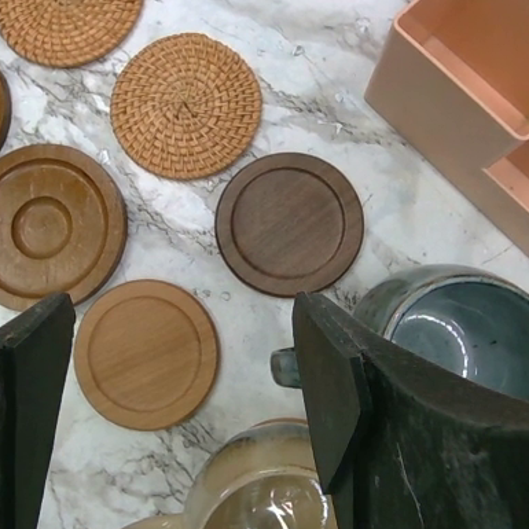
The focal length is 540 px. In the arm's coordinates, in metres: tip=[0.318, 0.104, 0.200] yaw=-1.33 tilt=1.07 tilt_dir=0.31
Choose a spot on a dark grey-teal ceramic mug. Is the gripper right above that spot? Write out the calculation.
Dark grey-teal ceramic mug: at (459, 316)
Going straight down, the gripper lands at: (226, 322)
Gap right in the image ≈ 0.130 m
Gap up in the image ≈ 0.000 m
Image right, in the arm's axes = (cos(yaw), sin(yaw)) = (cos(-1.33), sin(-1.33)) = (0.238, -0.971)
Image up, in the arm's axes = (-sin(yaw), cos(yaw)) = (0.971, 0.238)
Move = gap right * image right + gap up * image up = 0.130 * (0.238, -0.971) + 0.000 * (0.971, 0.238) = (0.031, -0.126) m
Target = tip + move = (0.318, 0.104) + (0.031, -0.126) = (0.349, -0.022) m
Distance to move = sqrt(0.031^2 + (-0.126)^2) = 0.130 m
Lined up (within 0.02 m)? 0.130 >= 0.02, so no
